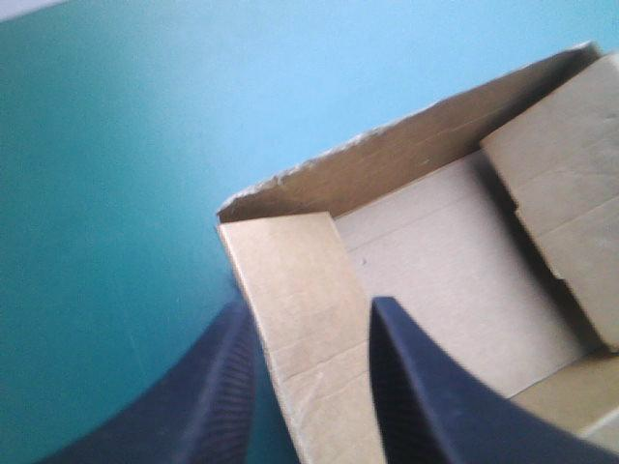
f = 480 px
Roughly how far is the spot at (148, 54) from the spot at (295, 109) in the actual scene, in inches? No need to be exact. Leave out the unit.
6

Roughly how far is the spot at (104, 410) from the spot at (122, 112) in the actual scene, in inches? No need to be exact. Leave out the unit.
9

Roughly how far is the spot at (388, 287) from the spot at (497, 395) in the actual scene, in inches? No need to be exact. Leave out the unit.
12

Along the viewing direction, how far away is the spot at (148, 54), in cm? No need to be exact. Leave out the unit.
43

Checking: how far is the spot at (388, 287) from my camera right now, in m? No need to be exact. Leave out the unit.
0.37

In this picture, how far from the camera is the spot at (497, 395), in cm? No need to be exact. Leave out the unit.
8

